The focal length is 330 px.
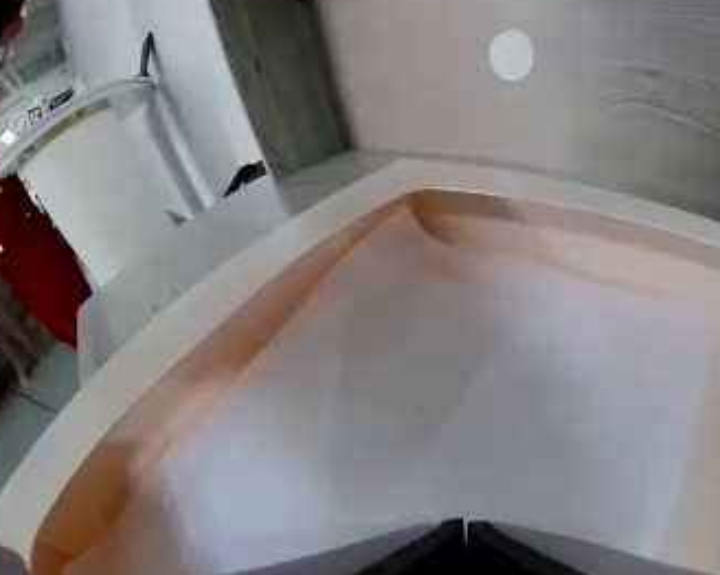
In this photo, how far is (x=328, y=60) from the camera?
48.7cm

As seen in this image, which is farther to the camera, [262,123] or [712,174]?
[262,123]

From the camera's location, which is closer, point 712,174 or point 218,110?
point 712,174

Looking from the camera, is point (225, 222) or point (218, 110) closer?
point (225, 222)

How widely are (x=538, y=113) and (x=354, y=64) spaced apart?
0.910ft

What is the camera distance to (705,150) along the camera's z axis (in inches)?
7.03

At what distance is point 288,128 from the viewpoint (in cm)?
51.8

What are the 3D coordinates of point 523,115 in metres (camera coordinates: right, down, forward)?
(0.155, -0.185, 0.308)

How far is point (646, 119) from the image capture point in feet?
0.692

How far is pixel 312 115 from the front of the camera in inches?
20.82

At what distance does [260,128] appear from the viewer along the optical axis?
49.5 centimetres

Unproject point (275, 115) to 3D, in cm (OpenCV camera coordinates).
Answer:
(-13.1, -25.3, 49.9)

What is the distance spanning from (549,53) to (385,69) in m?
0.221

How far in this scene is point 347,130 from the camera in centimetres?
54.5

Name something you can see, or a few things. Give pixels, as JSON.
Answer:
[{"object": "open box", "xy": [637, 229]}]

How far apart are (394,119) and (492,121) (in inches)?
6.16

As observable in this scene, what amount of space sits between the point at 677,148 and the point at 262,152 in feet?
1.674

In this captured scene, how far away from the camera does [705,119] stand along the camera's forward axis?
0.555 ft
